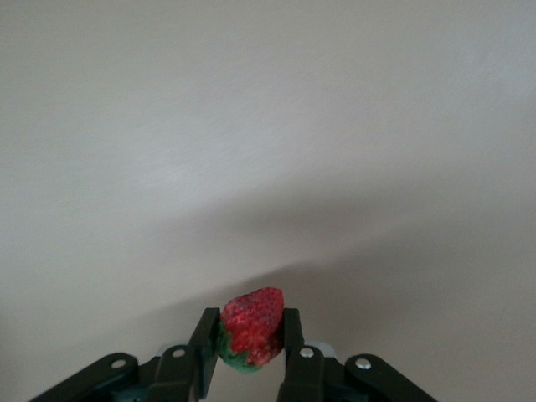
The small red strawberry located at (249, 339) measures 2.7 cm across.
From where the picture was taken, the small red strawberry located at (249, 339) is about 13.6 cm away.
